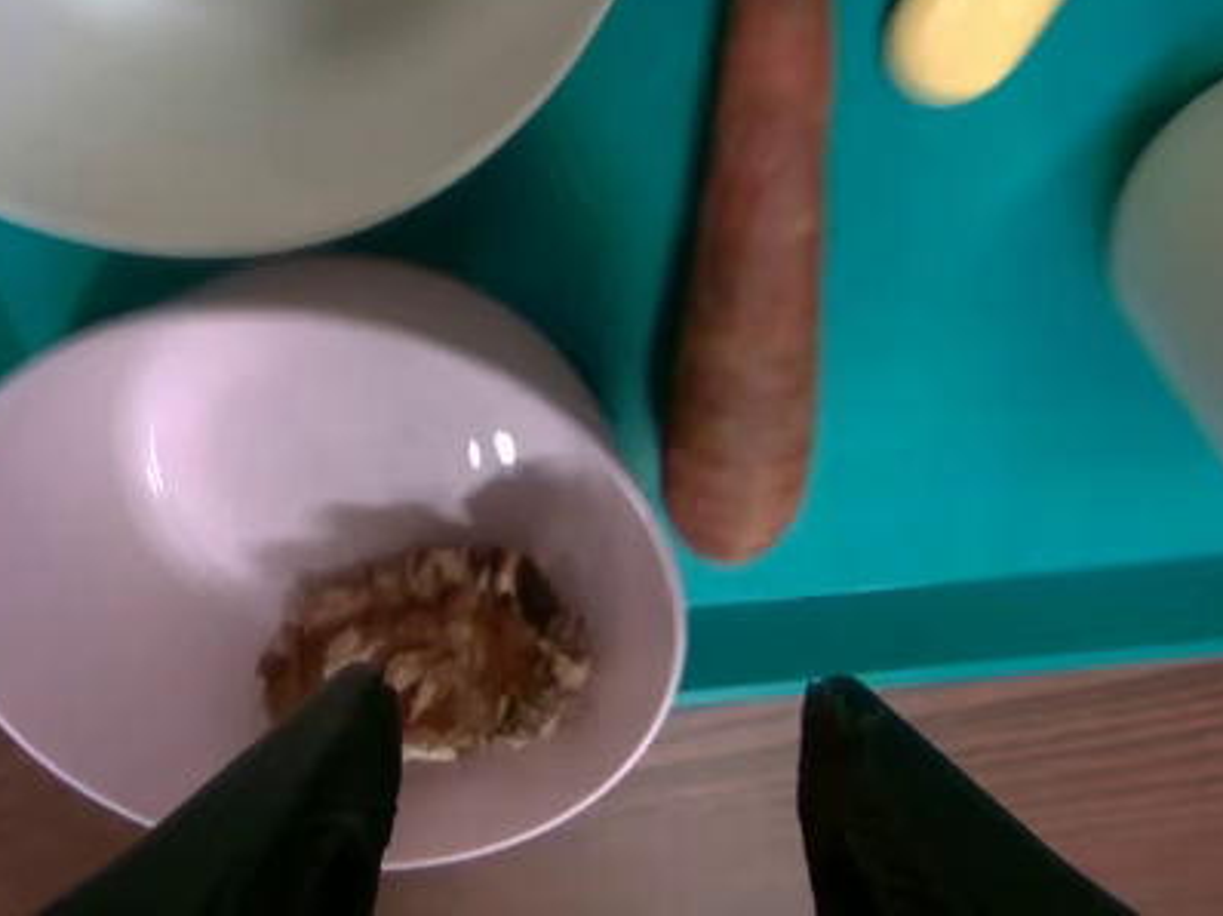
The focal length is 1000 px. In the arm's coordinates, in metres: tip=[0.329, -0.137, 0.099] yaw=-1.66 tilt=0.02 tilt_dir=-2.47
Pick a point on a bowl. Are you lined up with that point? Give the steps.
Bowl: pixel (185, 53)
Going straight down, the gripper lands at: (592, 428)
Offset right in the picture ≈ -0.059 m
Offset up in the picture ≈ 0.048 m
Picture right, in the arm's axes = (cos(yaw), sin(yaw)) = (cos(-1.66), sin(-1.66)) = (-0.089, -0.996)
Picture up, in the arm's axes = (-sin(yaw), cos(yaw)) = (0.996, -0.089)
Move = offset right × picture right + offset up × picture up = -0.059 × (-0.089, -0.996) + 0.048 × (0.996, -0.089) = (0.053, 0.054) m
Target = tip + move = (0.329, -0.137) + (0.053, 0.054) = (0.382, -0.083) m
Distance to move = √(0.053² + 0.054²) = 0.076 m
Lined up (within 0.02 m)? 0.076 ≥ 0.02, so no
